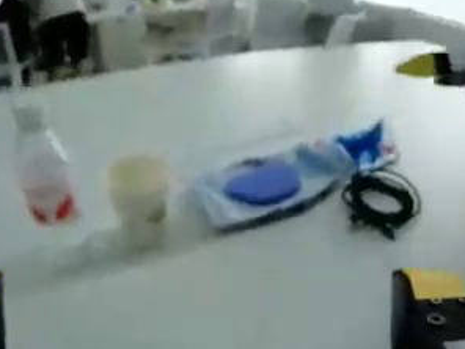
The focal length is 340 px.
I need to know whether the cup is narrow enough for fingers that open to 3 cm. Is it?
Nope.
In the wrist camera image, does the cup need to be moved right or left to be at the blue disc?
Right.
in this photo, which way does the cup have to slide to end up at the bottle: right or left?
Left.
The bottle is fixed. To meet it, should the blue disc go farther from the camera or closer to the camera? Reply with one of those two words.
Closer.
